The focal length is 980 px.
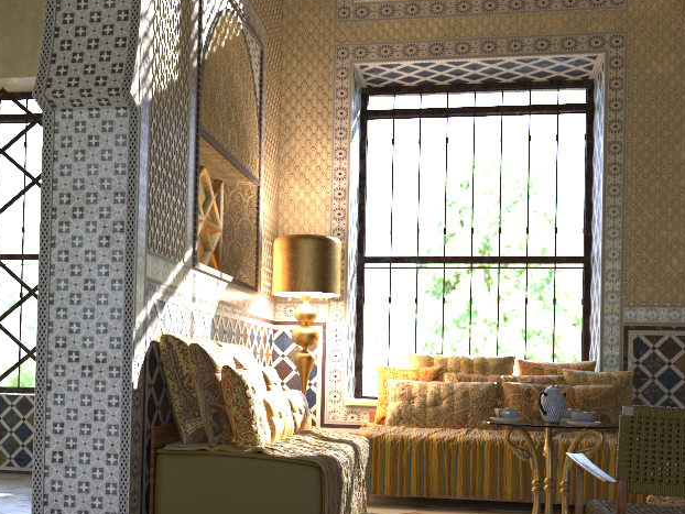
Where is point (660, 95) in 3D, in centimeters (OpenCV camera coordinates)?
(347, -175, 1124)

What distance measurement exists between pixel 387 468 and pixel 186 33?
183 inches

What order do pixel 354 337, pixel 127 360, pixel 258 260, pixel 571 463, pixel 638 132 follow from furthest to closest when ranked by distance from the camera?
pixel 354 337 > pixel 638 132 > pixel 258 260 > pixel 571 463 > pixel 127 360

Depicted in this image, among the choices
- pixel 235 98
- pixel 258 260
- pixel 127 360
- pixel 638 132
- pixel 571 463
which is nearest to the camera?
pixel 127 360

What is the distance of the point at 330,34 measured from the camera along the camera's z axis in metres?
11.8

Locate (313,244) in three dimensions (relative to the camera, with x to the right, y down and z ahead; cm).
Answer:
(-31, -12, 1038)

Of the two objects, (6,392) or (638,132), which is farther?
(6,392)

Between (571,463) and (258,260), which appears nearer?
(571,463)

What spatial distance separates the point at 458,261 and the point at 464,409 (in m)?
2.50

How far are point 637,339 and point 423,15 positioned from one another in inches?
173

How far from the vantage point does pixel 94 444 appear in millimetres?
6437

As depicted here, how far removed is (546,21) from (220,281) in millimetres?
5115

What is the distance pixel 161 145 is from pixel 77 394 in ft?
6.46

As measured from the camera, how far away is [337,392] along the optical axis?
37.0ft

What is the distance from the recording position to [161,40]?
7.26 m

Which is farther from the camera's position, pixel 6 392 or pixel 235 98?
pixel 6 392

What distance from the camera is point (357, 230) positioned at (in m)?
12.3

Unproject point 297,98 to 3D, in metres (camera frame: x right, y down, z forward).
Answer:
(-0.54, -1.86, 11.77)

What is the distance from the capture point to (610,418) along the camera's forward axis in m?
10.1

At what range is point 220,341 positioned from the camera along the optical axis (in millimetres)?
8958

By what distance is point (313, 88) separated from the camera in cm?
1176

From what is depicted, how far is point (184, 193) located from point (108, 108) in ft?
4.14

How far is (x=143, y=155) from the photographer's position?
6.84 meters
